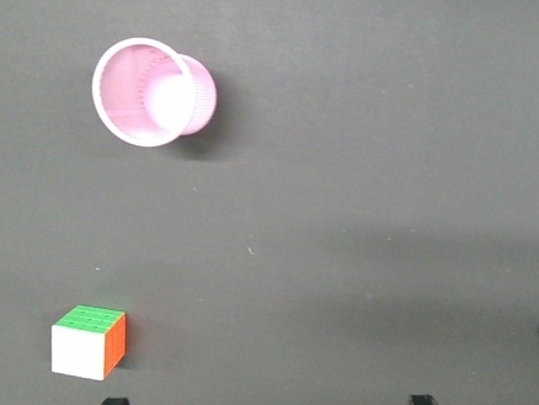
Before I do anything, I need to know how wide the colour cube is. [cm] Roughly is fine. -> ~9 cm
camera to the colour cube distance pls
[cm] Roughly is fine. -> ~53 cm
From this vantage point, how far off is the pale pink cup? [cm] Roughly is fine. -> ~49 cm
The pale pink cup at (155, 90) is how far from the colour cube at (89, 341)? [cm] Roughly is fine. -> ~28 cm
